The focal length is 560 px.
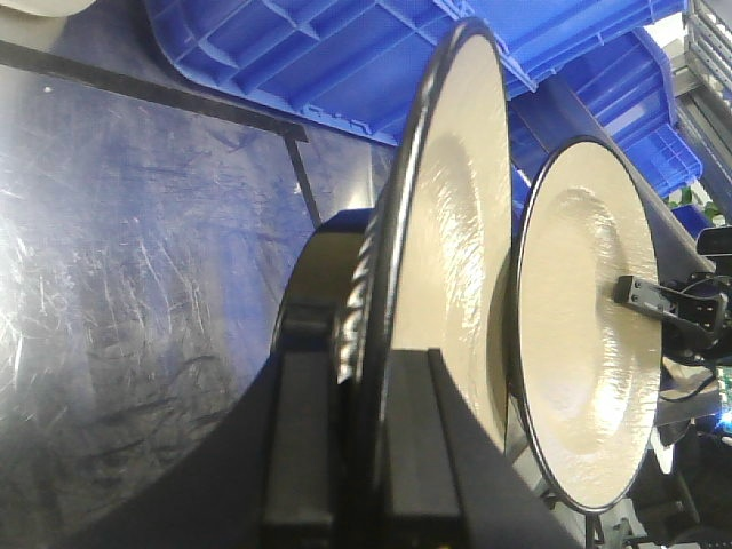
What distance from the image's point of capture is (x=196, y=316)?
1.077ft

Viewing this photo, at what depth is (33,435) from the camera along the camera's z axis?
0.770 ft

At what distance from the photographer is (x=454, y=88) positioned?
0.542 feet

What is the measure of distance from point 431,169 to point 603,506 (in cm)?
22.4

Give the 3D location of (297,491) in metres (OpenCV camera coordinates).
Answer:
(-0.007, 0.030, 0.071)

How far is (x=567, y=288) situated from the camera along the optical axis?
0.334 m

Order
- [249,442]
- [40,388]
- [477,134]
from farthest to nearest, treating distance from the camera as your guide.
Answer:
[40,388] → [477,134] → [249,442]

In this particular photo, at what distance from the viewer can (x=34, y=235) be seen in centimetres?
26.7

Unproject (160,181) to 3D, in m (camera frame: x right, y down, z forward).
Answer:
(-0.118, -0.043, 0.346)

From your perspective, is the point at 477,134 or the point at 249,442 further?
the point at 477,134

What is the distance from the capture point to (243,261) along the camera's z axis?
0.382m

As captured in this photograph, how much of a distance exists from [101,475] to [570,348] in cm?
25.8

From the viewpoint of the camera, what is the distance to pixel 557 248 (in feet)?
1.059

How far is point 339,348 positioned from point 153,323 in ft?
0.762

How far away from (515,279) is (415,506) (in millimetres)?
205

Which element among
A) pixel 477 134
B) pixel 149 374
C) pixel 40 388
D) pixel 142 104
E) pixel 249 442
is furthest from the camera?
pixel 142 104

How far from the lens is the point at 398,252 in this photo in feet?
0.317

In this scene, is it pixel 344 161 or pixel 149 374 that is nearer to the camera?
pixel 149 374

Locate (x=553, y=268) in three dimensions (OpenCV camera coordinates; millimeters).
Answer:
(113, 10, 318)

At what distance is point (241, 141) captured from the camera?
0.431m

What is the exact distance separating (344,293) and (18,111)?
0.780 feet

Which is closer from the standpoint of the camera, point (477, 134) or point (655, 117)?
point (477, 134)

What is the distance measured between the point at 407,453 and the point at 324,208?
0.420 m
